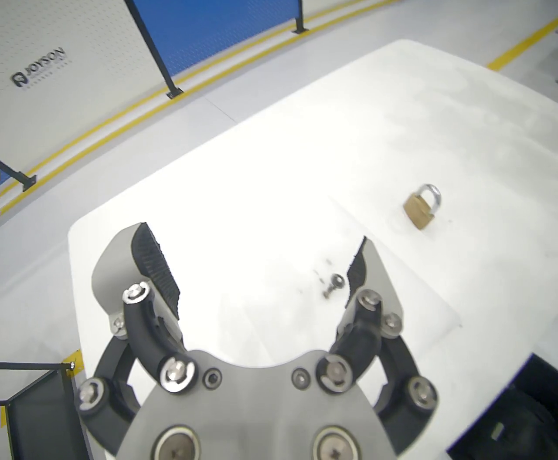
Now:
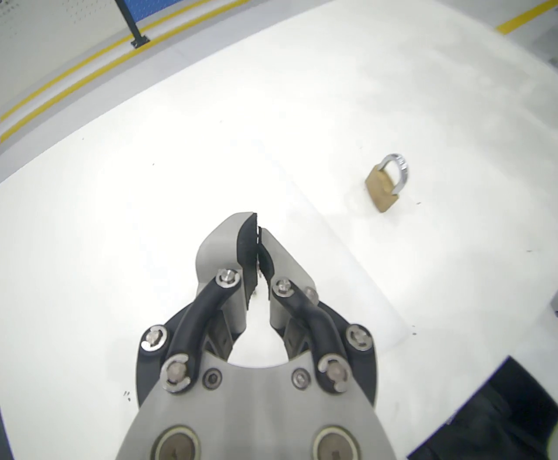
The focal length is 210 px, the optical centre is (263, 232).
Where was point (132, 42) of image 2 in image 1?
[167, 94]
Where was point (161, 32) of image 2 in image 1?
[193, 84]
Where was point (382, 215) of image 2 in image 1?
[421, 232]
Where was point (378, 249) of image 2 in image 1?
[421, 259]
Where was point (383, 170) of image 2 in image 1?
[419, 196]
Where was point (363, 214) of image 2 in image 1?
[405, 231]
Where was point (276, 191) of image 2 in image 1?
[331, 216]
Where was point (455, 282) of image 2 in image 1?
[489, 284]
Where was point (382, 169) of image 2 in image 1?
[419, 195]
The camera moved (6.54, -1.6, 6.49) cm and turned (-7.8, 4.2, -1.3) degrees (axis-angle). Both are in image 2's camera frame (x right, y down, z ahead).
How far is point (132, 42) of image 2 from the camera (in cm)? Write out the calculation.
Match in image 1: (167, 94)
Lens distortion: too large to triangulate
Depth by eye ≈ 148.1 cm
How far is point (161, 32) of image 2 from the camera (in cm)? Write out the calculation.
Match in image 1: (193, 84)
Lens distortion: too large to triangulate
Depth by eye ≈ 149.1 cm
